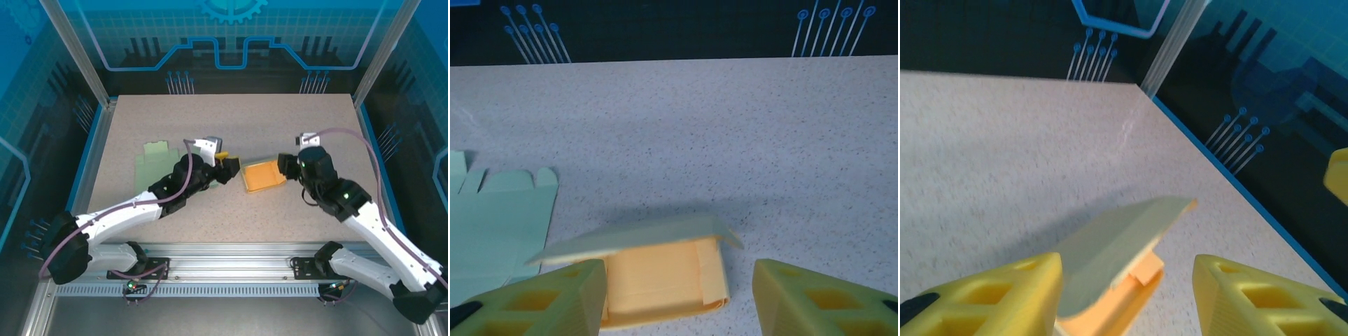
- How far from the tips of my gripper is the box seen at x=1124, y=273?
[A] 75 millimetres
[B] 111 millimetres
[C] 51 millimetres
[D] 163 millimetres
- B
